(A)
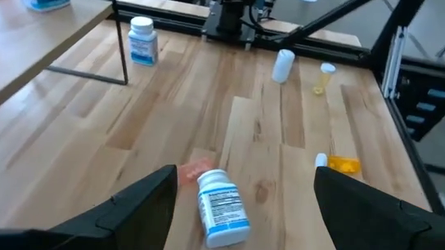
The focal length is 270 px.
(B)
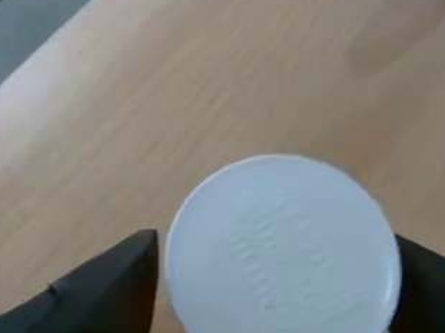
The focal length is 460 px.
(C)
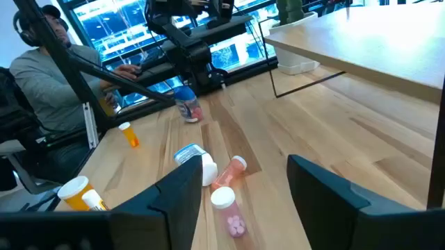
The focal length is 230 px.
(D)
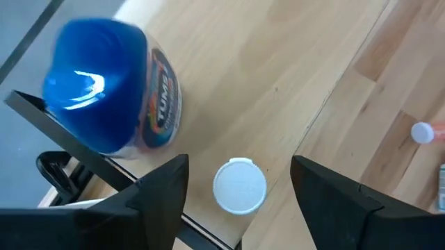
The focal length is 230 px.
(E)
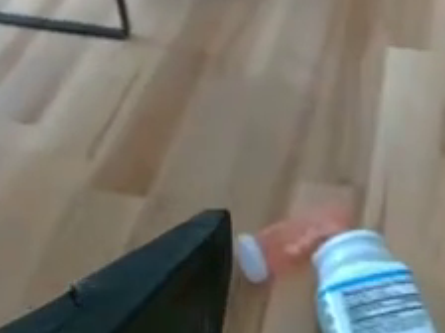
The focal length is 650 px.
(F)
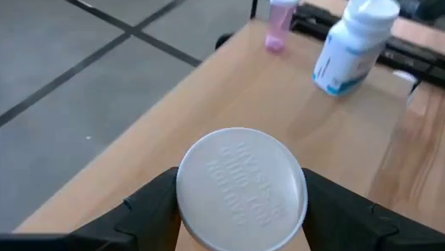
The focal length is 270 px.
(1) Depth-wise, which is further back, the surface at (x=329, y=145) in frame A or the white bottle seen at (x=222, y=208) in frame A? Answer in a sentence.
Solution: The surface at (x=329, y=145) in frame A is farther.
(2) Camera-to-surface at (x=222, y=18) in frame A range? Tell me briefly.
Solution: Roughly 0.627 meters from the viewpoint.
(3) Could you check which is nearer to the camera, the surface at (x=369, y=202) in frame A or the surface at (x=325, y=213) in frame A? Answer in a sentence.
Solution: That's the surface at (x=369, y=202) in frame A.
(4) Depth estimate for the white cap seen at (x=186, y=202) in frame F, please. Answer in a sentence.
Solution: The white cap seen at (x=186, y=202) in frame F sits about 0.088 meters away.
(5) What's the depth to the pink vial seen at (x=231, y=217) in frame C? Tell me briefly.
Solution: Around 0.261 meters.
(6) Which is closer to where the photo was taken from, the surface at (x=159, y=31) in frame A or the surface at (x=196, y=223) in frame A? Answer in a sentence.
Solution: The surface at (x=196, y=223) in frame A is closest.
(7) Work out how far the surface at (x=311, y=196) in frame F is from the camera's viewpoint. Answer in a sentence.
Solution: The surface at (x=311, y=196) in frame F sits about 0.090 meters away.
